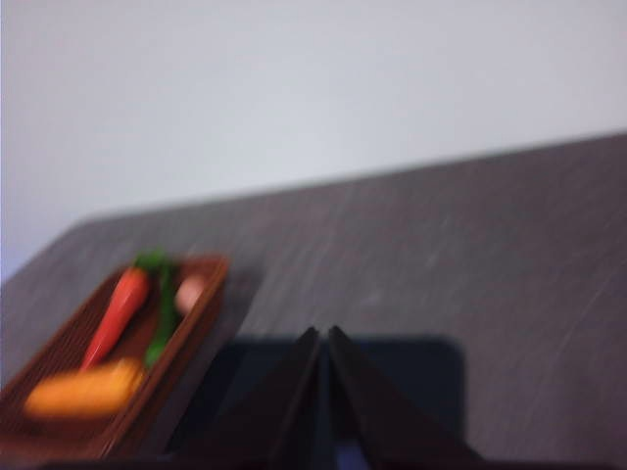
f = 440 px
<question>How much up or down, in tool terms, separates the jaws' aim from the brown wicker basket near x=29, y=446, in centimetres?</question>
<answer>down: 25.1 centimeters</answer>
<question>The brown wicker basket, relative to the gripper: left side or right side?</question>
<answer>left</answer>
<question>How far forward is the brown wicker basket, measured from the fingertips along where the gripper points, in centimetres?</question>
<answer>19.8 centimeters</answer>
